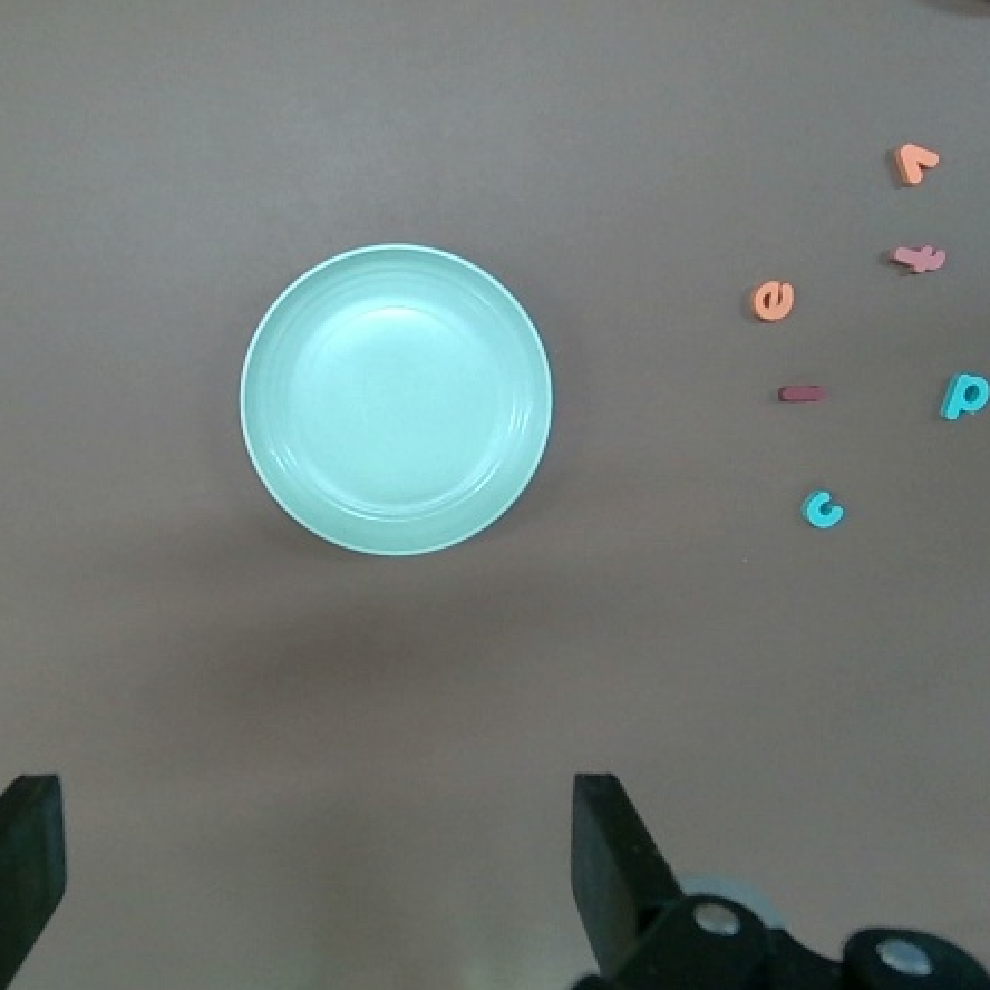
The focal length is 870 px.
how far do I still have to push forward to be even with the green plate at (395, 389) 40.9 centimeters.
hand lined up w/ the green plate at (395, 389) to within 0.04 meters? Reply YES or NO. NO.
